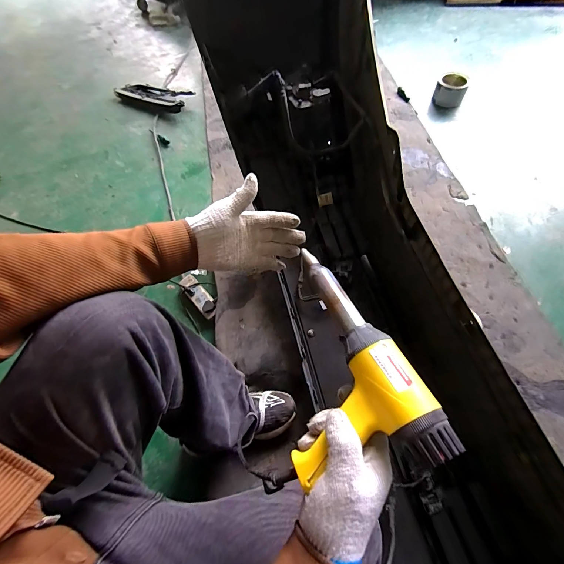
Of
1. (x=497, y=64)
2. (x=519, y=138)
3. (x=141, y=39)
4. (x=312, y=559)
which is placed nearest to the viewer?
(x=312, y=559)

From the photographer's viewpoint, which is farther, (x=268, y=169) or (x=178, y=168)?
(x=178, y=168)

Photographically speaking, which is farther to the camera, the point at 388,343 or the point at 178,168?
the point at 178,168

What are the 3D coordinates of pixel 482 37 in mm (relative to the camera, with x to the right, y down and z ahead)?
(1141, -1390, 1667)

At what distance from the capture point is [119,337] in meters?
0.325

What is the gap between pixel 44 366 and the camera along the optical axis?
0.303 meters

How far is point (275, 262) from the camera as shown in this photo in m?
0.506

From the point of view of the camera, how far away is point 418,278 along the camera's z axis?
0.834m

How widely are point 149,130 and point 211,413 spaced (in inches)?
56.30

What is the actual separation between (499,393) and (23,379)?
0.723 metres

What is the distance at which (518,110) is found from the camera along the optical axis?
1.374 meters

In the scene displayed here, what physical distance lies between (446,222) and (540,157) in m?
0.594

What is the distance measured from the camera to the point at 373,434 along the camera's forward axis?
31.2 cm

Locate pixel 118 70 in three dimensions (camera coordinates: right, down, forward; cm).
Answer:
(-100.7, -130.4, 180.7)

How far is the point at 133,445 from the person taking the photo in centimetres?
38.7

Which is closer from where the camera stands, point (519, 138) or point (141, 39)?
point (519, 138)

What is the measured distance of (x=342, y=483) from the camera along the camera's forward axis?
0.884ft

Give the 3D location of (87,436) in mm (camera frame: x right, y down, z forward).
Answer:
(-217, 173, 328)

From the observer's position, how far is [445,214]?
3.387 ft

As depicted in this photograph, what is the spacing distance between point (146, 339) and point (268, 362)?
18.71 inches

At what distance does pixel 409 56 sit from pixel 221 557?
2275 mm

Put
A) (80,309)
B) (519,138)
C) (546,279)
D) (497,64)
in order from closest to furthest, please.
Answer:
(80,309), (546,279), (519,138), (497,64)

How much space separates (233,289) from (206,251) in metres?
0.512
